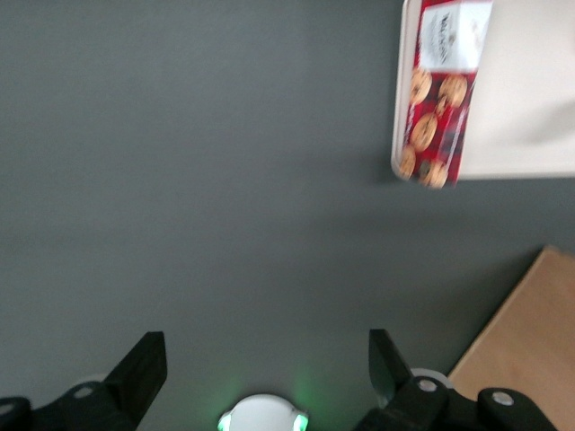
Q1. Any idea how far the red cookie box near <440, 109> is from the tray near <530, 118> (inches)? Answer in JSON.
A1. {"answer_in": 6}

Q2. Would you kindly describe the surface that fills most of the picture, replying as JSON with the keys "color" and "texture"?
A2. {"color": "dark gray", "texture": "smooth and plain"}

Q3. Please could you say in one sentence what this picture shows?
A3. A robot gripper's black fingers are seen over a dark gray surface, with a red cookie package in a whitish tray at the top right, a brown panel at the lower right and a white rounded object with green lights at the bottom.

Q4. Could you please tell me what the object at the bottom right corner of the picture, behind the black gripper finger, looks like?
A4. It looks like a flat, light brown panel with a straight slanted edge, possibly wood or cardboard.

